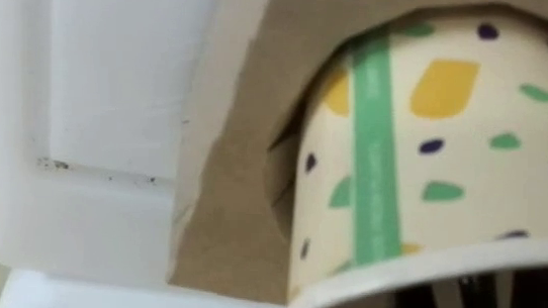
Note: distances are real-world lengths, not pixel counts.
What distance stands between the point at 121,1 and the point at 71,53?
24 millimetres

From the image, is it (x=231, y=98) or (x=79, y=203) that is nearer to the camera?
(x=231, y=98)

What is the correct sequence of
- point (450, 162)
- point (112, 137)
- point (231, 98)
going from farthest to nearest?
point (112, 137)
point (231, 98)
point (450, 162)

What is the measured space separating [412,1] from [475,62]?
17mm

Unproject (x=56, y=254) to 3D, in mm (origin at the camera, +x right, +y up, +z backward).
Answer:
(-84, -40, -292)

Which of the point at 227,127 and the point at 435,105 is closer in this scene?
the point at 435,105

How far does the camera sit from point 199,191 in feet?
0.574

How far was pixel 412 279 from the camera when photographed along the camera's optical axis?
115mm

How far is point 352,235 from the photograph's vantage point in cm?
12.9

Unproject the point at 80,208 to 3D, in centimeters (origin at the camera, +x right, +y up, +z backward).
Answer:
(-7.0, -2.0, -27.8)

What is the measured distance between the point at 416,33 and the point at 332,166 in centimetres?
3.3

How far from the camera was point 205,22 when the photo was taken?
0.762 ft

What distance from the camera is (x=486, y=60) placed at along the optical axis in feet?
0.474

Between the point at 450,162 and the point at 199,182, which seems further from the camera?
the point at 199,182

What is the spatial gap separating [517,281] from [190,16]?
127 millimetres

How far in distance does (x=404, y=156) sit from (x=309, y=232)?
2.3 centimetres

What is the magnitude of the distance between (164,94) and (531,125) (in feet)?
0.464

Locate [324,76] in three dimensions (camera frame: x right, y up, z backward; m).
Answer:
(0.011, 0.017, -0.162)

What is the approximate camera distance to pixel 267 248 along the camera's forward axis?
186 millimetres

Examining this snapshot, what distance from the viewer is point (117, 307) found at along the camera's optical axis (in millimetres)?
307

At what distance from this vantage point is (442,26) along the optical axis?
0.151 meters

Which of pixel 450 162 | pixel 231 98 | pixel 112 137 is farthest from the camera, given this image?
pixel 112 137

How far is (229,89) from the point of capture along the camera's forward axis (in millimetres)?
163
